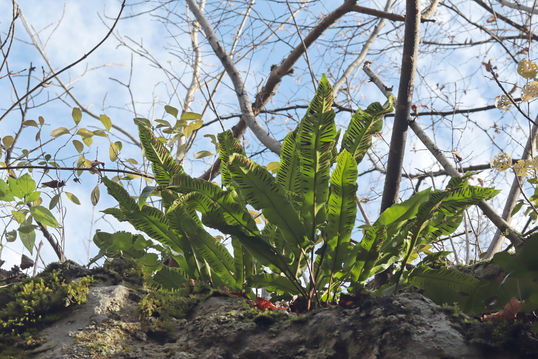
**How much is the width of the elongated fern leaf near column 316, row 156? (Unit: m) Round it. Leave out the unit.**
0.06

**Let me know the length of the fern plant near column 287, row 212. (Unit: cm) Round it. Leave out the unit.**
80

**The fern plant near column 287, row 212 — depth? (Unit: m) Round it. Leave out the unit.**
0.92

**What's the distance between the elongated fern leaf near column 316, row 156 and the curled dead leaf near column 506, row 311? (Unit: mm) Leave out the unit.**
447

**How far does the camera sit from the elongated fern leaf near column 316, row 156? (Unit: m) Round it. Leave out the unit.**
0.91

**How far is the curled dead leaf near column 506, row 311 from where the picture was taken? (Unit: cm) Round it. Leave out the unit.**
88

